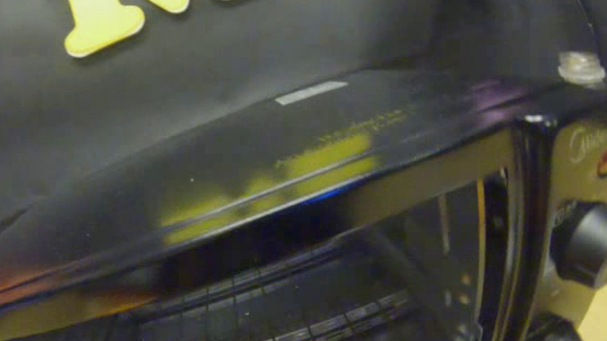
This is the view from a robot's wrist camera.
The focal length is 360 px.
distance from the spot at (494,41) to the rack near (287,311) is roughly 59.5 cm
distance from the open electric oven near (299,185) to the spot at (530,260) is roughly 9.1 cm
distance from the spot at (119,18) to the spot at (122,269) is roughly 46.4 cm
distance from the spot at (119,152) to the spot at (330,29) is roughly 34.8 cm
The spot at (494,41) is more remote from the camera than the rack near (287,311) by 26.5 cm.
